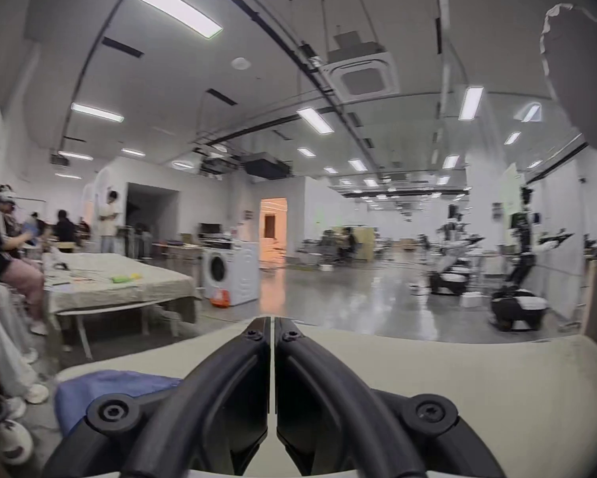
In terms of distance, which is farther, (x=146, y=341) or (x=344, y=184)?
(x=344, y=184)

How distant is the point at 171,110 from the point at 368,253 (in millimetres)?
8434

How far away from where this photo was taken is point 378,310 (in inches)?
115.94

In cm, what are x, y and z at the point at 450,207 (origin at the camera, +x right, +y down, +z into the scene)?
(280.2, -53.0, 355.8)

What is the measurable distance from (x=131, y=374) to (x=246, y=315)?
2092 millimetres

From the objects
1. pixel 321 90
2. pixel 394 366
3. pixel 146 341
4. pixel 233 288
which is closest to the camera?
pixel 394 366

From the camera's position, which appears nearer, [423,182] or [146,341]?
[146,341]

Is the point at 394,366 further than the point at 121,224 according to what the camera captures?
No

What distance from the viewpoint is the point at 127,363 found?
0.554m

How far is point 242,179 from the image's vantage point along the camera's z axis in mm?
8008

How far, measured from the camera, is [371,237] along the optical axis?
24.846 feet

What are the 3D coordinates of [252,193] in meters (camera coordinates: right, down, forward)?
(-1.770, -1.746, 8.459)

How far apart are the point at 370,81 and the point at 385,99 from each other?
3863mm

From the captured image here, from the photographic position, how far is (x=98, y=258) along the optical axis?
191.8 cm

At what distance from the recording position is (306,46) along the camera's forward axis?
3.865 meters

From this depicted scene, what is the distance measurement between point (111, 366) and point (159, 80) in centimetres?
702.6

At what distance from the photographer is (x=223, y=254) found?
9.152 feet

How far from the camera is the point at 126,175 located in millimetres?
5061

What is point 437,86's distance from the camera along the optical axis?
4609 mm

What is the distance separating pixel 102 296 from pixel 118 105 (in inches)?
305.64

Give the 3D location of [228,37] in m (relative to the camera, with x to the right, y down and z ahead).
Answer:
(-1.388, -4.369, 3.410)

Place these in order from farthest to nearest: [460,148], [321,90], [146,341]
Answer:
[460,148] → [321,90] → [146,341]

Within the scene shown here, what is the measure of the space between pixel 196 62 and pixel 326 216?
652.3 cm
